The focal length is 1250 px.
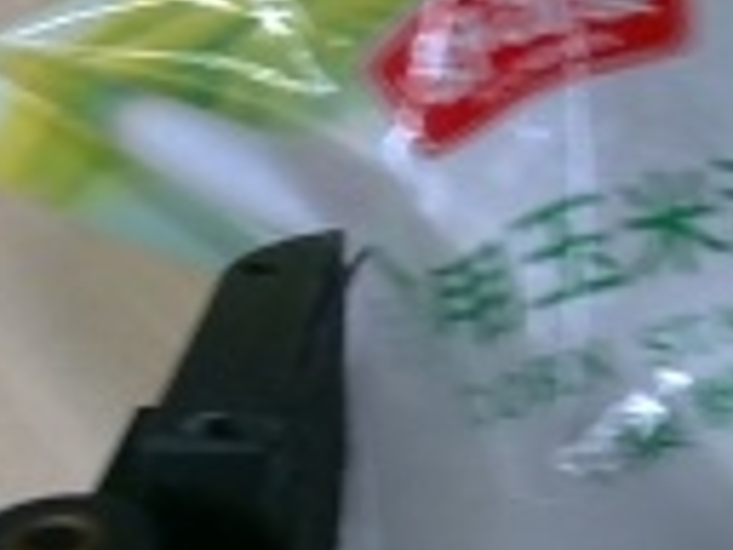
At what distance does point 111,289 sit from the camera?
190mm

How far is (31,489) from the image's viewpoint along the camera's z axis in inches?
7.09

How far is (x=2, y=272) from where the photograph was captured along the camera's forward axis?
196 millimetres

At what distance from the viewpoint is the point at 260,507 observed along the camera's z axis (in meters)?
0.073

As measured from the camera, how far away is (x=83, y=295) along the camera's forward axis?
0.625 ft

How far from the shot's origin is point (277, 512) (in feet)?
0.240

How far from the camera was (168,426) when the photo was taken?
7.5 cm
